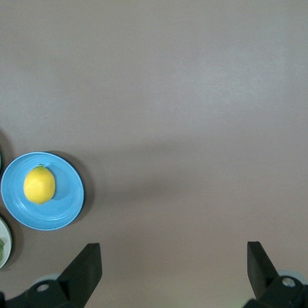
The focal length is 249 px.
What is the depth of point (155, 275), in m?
0.657
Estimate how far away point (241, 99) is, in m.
0.583
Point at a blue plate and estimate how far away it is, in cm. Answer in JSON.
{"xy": [65, 208], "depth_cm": 61.1}
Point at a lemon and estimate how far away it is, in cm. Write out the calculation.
Pixel: (38, 185)
Edge pixels: (31, 170), (47, 200)
Apparent size = √((47 − 31)² + (200 − 170)²) = 34 px
Physical size ≈ 7.8 cm
Distance = focal length × physical size / apparent size = 249 × 7.8 / 34 = 57.1 cm
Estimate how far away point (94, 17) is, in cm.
55.2
